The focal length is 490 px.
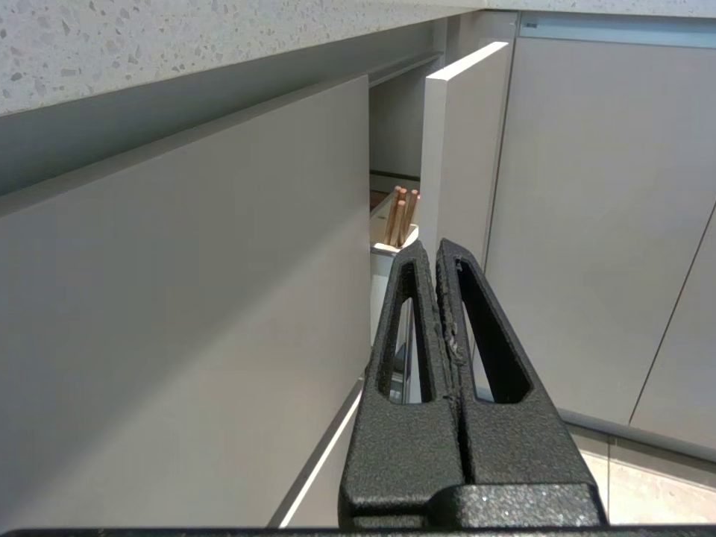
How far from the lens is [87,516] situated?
24.4 centimetres

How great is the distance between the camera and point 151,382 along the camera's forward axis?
0.260m

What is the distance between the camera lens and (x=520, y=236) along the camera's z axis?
2.622ft

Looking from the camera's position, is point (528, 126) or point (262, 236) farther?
point (528, 126)

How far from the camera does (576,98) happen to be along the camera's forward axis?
0.667 meters

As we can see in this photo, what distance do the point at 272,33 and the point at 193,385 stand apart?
0.655ft

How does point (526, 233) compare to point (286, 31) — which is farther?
point (526, 233)

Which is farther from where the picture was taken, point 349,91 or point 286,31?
point 349,91

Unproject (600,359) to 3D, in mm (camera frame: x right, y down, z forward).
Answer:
(442, 166, 860)

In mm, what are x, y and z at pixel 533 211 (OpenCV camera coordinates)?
(282, -91, 769)

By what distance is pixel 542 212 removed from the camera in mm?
764

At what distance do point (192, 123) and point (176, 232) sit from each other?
0.062 meters

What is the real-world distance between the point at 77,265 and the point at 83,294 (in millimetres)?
13

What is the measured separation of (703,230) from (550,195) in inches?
8.90

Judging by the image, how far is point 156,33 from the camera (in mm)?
180

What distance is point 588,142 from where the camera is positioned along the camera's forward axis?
0.689 m

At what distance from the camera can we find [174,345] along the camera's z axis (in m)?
0.271

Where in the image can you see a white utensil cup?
(391,245)
